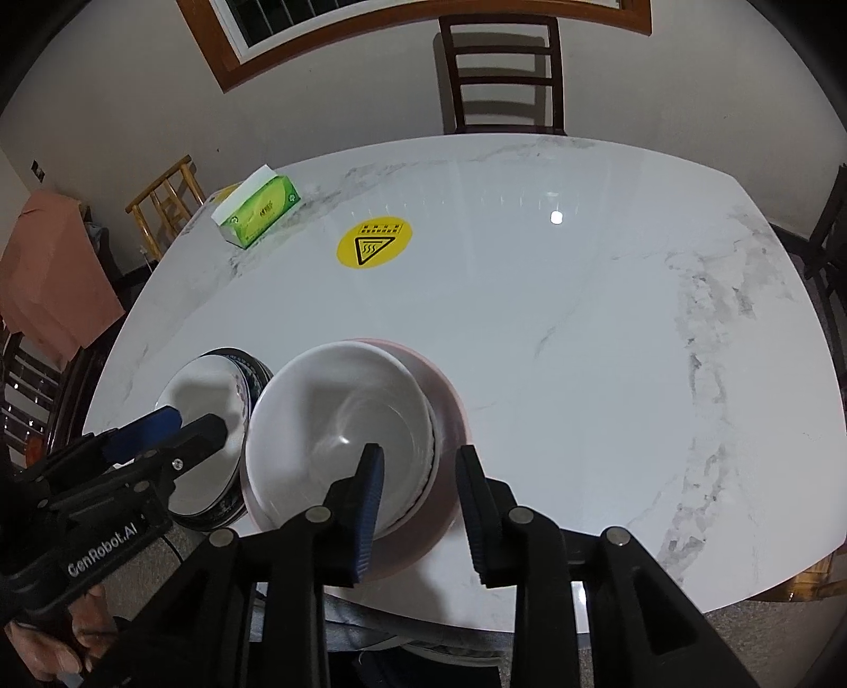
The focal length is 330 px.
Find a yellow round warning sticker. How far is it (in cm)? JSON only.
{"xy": [375, 242], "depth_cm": 38.1}
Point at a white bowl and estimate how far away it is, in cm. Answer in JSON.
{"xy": [345, 395], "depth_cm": 20.9}
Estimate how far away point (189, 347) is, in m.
0.379
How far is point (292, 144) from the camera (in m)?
1.007
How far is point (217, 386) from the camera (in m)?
0.305
